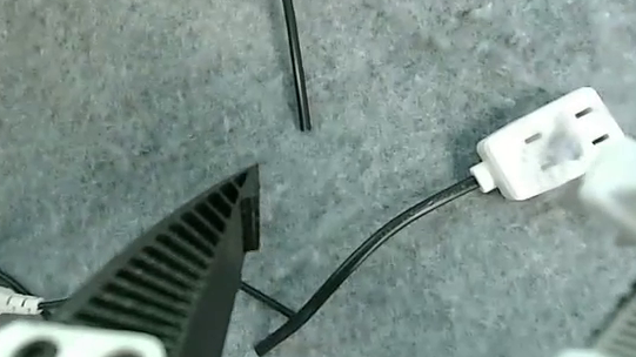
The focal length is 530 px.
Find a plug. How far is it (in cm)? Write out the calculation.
Pixel: (548, 148)
Opposite edges: (528, 115), (563, 183)
Size in pixels = √((563 − 528)² + (183 − 115)²) = 76 px
Actual size ≈ 2.9 cm
Depth = focal length × actual size ÷ size in pixels = 530 × 2.9 ÷ 76 = 20.2 cm
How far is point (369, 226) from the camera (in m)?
0.236
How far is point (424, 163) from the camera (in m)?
0.235
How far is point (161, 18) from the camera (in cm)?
26.7
